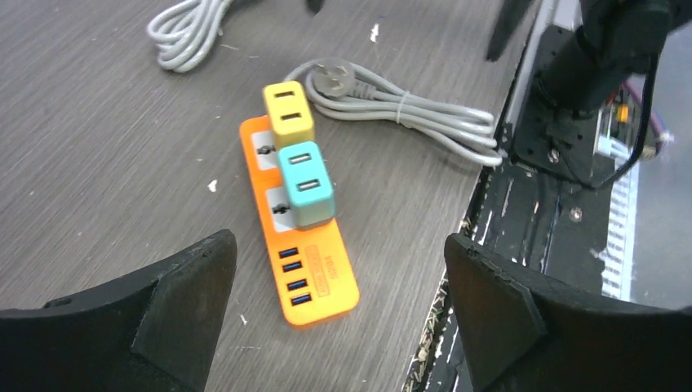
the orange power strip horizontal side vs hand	left
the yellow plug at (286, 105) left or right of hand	left
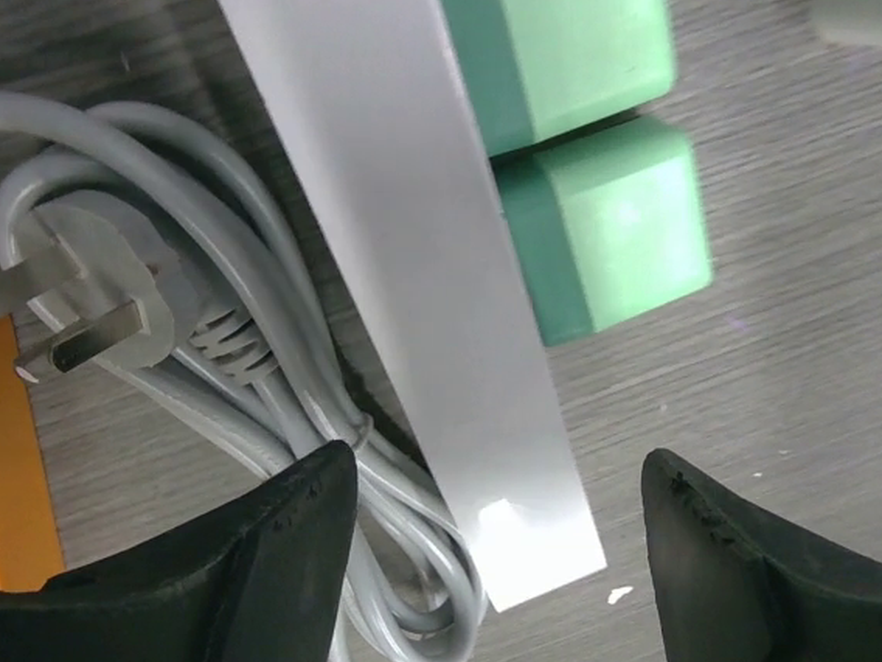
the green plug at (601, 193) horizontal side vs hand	right
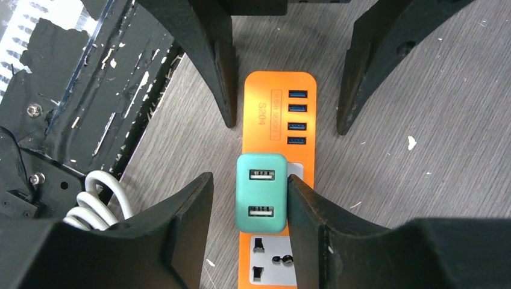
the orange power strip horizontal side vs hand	right
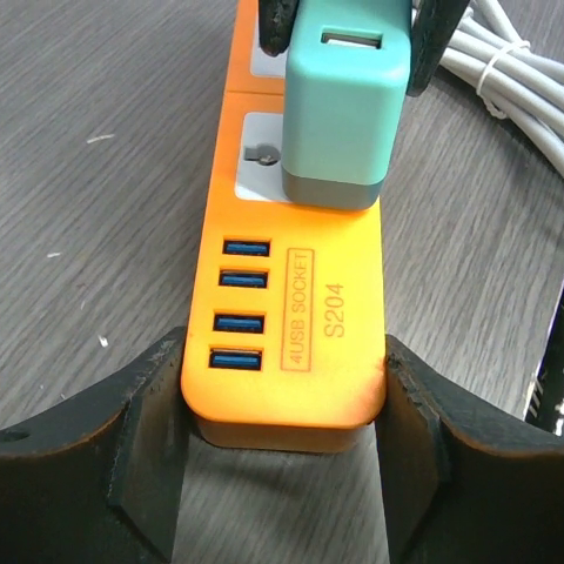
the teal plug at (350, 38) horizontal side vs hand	right
